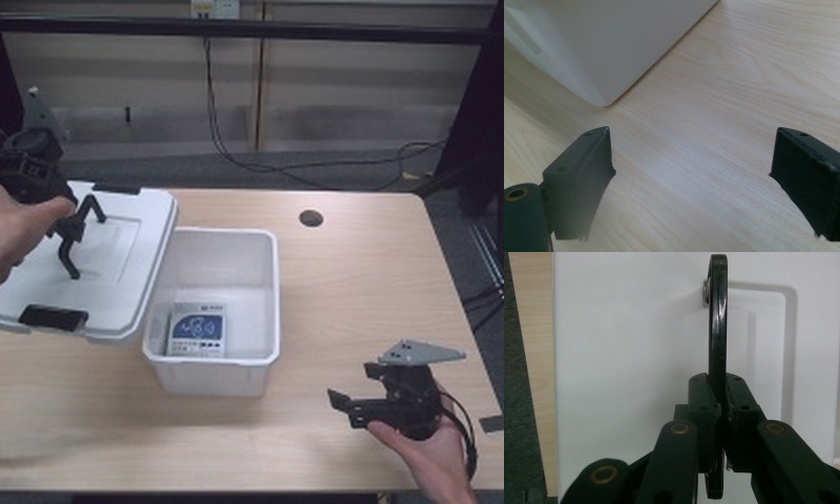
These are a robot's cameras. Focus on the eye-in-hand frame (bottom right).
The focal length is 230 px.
Estimate how far from the lens the surface at [679, 408] is. Measure in centimetres. Answer: 9.1 centimeters.
Checking: how far is the surface at [580, 373] from the surface at [545, 465]? Measure in centimetres. Answer: 24.2 centimeters.
The surface at [580, 373] or the surface at [545, 465]: which one is farther away from the camera? Answer: The surface at [545, 465].
How far does the camera sit from the surface at [763, 458]? Measure in centimetres. Answer: 6.6 centimeters.
From the camera, how far is the surface at [772, 278]? Measure in centimetres. Answer: 16.4 centimeters.
How far off is the surface at [778, 328] from whoever took this picture? Measure in centimetres. Answer: 17.1 centimeters.
